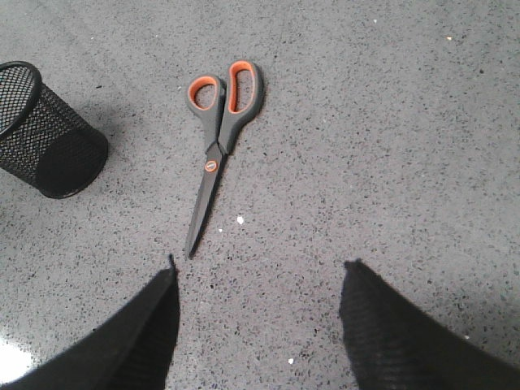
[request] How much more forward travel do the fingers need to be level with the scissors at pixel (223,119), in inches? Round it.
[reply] 10 in
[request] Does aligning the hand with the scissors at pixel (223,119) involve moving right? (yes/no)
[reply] no
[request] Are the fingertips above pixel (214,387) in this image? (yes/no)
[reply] yes
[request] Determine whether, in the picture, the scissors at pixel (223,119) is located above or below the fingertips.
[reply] above
